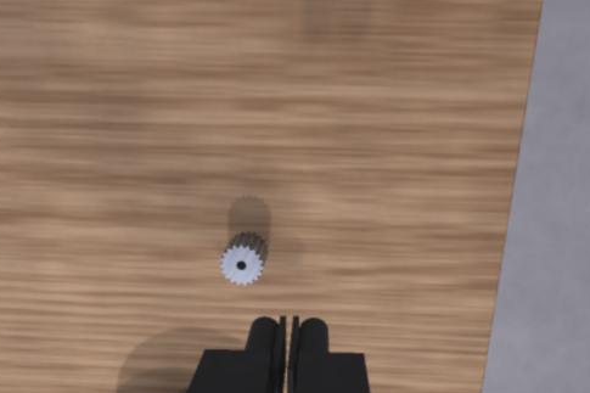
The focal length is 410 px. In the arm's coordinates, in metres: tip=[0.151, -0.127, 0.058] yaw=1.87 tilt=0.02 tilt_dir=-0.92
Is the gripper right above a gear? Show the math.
Gear: pixel (247, 252)
Going straight down, the gripper lands at: (303, 239)
Gap right in the image ≈ -0.032 m
Gap up in the image ≈ 0.001 m
Image right, in the arm's axes = (cos(yaw), sin(yaw)) = (cos(1.87), sin(1.87)) = (-0.295, 0.956)
Image up, in the arm's axes = (-sin(yaw), cos(yaw)) = (-0.956, -0.295)
Move = gap right × image right + gap up × image up = -0.032 × (-0.295, 0.956) + 0.001 × (-0.956, -0.295) = (0.008, -0.031) m
Target = tip + move = (0.151, -0.127) + (0.008, -0.031) = (0.159, -0.158) m
Distance to move = √(0.008² + (-0.031)²) = 0.032 m
Lined up (within 0.02 m)? 0.032 ≥ 0.02, so no
